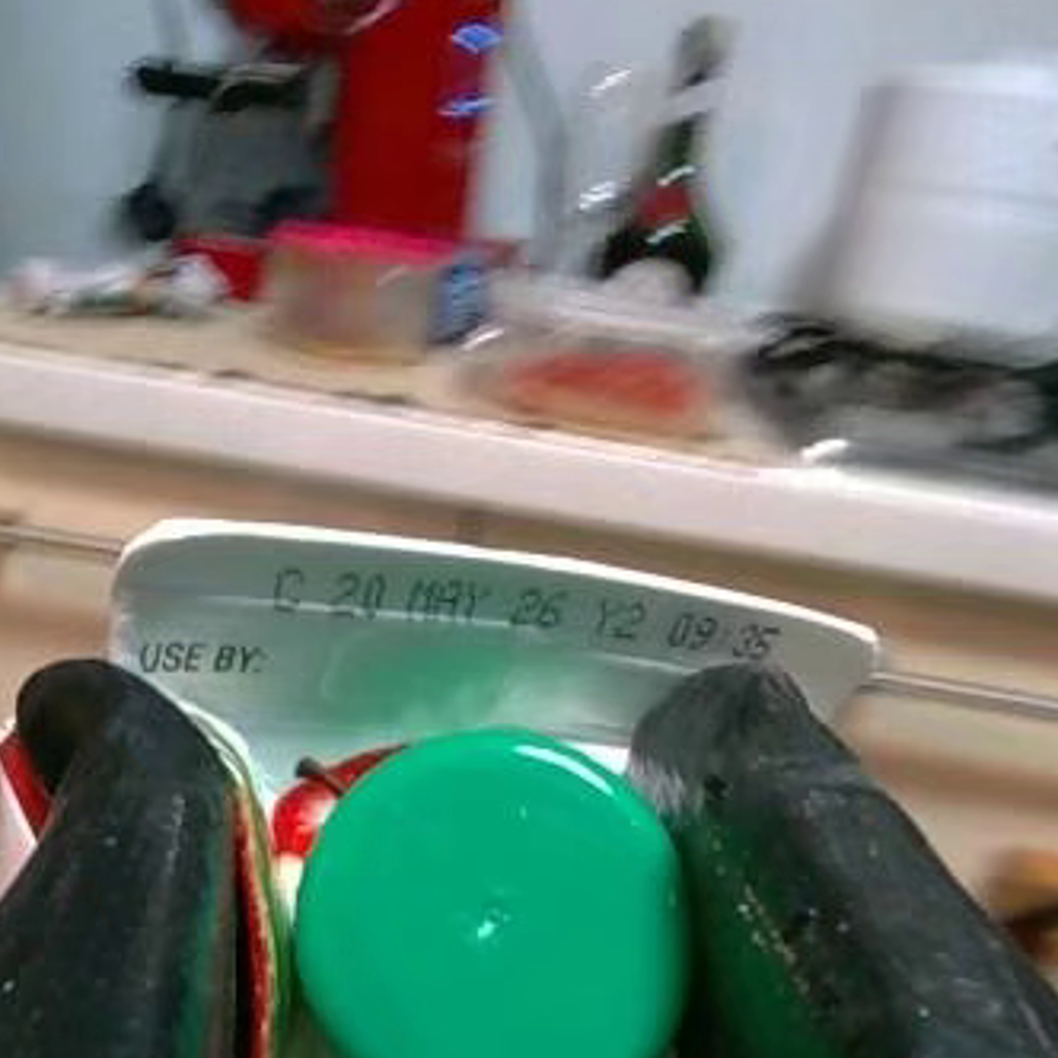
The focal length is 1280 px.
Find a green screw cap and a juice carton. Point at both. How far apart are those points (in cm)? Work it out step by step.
Green screw cap: pixel (485, 935), depth ~ 8.4 cm
Juice carton: pixel (495, 868), depth ~ 8.5 cm
Gap across the image ~ 0.4 cm
Depth gap = 8.5 - 8.4 = 0.1 cm
Distance = sqrt(gap across the image**2 + depth gap**2) = sqrt(0.4**2 + 0.1**2) = 0.4 cm
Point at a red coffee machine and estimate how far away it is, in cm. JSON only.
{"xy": [352, 52], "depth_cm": 85.9}
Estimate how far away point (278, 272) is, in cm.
69.6
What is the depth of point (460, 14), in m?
0.851
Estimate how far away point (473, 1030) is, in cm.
8.2
